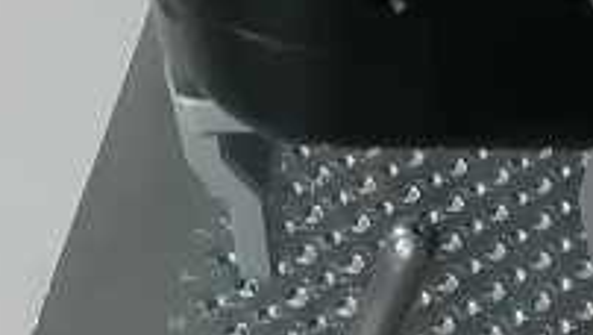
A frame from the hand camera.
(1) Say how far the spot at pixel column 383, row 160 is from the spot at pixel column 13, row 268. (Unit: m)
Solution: About 0.159 meters
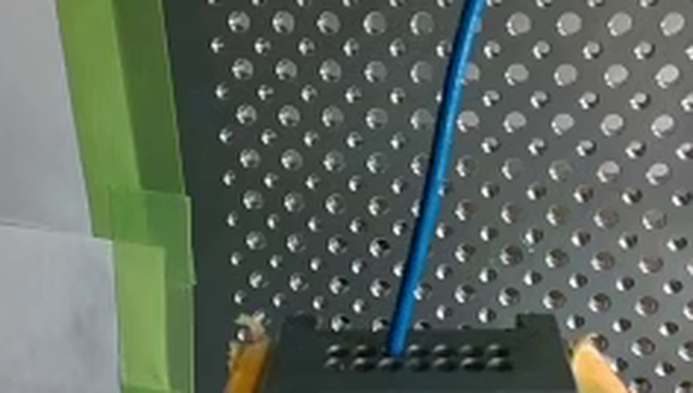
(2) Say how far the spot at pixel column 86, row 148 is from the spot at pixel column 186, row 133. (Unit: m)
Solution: About 0.052 meters
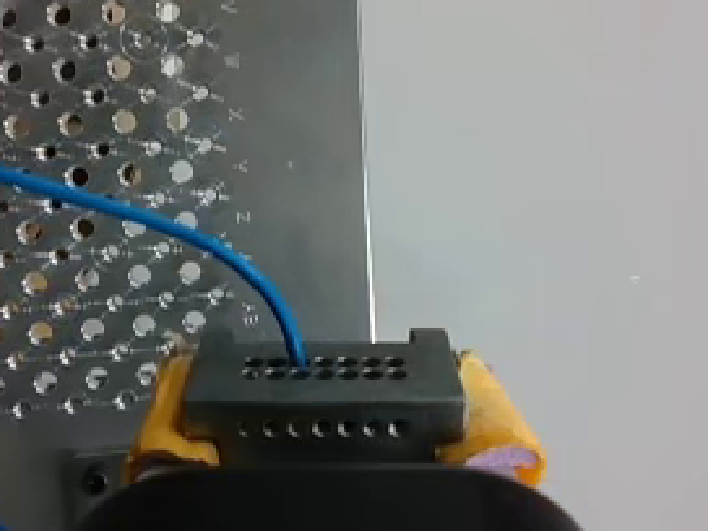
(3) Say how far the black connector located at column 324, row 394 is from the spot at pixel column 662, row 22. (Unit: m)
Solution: About 0.278 meters
